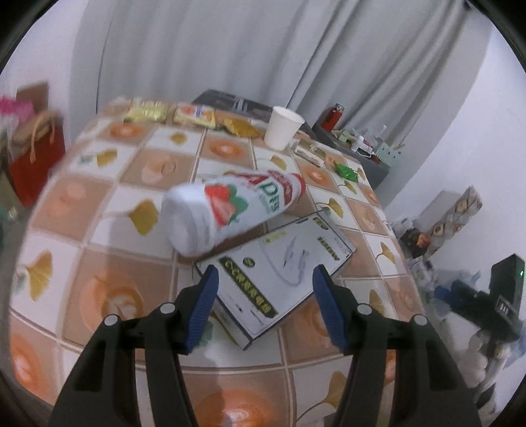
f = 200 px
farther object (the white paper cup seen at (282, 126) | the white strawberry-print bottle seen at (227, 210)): The white paper cup
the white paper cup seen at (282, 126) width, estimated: 0.062 m
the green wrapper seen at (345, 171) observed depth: 0.478 m
